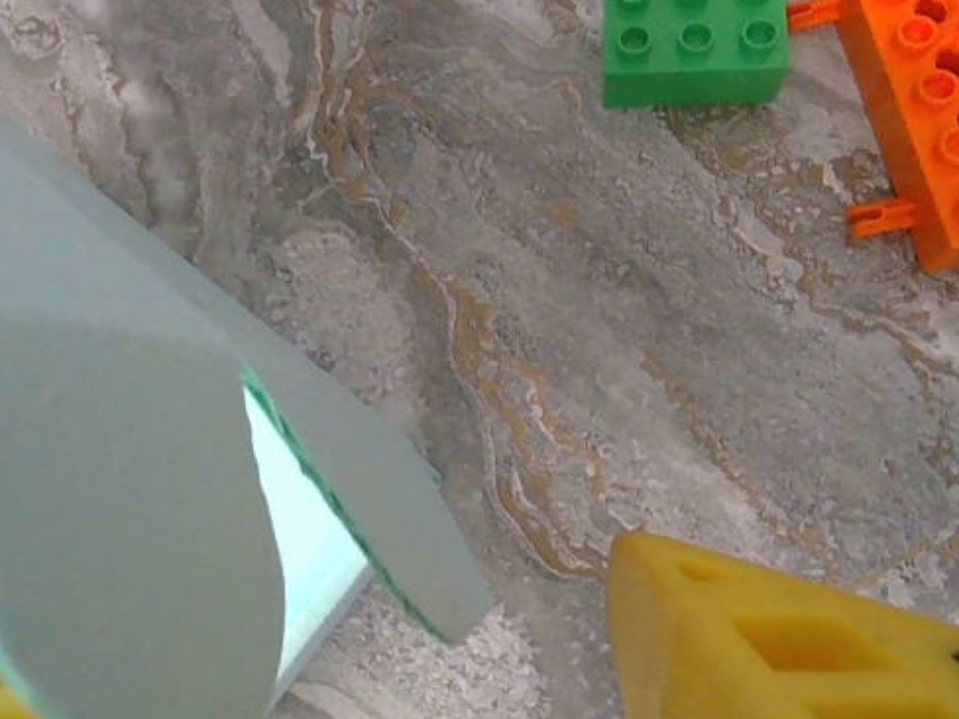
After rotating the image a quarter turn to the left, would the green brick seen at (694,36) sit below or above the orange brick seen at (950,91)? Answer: below
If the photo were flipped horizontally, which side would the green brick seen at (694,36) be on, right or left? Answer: left
